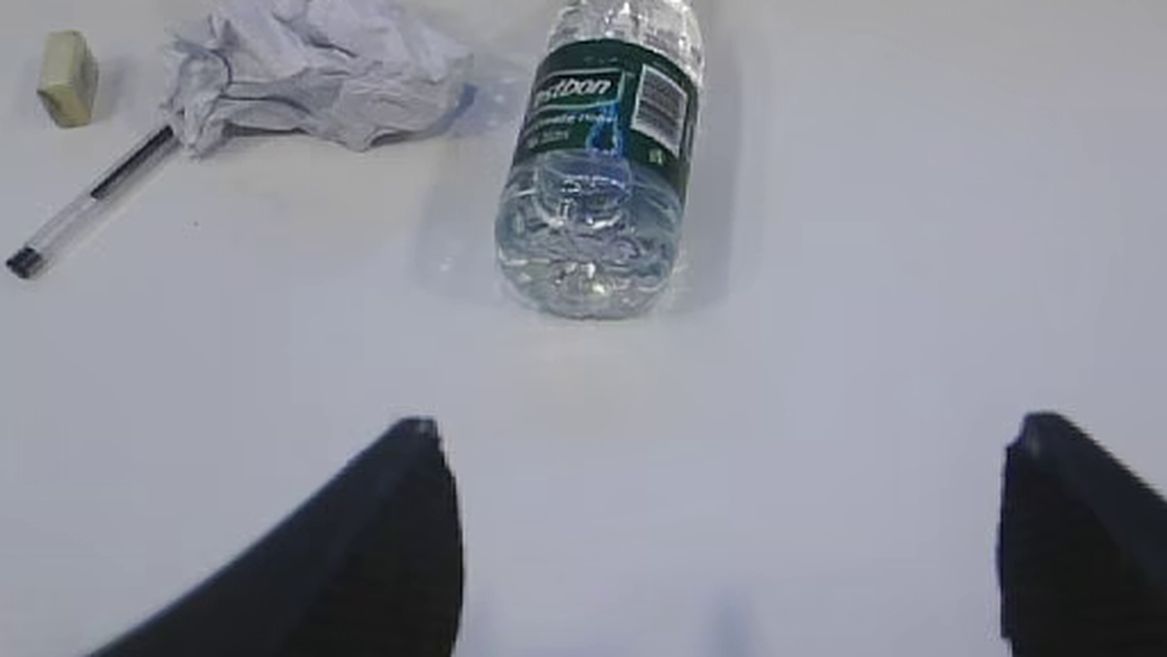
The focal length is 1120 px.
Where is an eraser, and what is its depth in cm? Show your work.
Location: (69, 69)
Edge pixels: (68, 33), (68, 126)
Size in the image = 126 − 33 = 93 px
Actual size ≈ 3.7 cm
Distance = focal length × actual size ÷ size in the image = 1120 × 3.7 ÷ 93 = 44.6 cm
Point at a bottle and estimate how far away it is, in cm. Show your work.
Location: (589, 217)
Edge pixels: (526, 114), (693, 138)
Size in the image = √((693 − 526)² + (138 − 114)²) = 169 px
Actual size ≈ 5.8 cm
Distance = focal length × actual size ÷ size in the image = 1120 × 5.8 ÷ 169 = 38.4 cm
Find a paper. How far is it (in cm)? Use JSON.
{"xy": [306, 51], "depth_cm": 40.2}
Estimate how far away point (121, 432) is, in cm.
36.2
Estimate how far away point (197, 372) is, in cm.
37.7
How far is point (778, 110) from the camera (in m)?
0.46
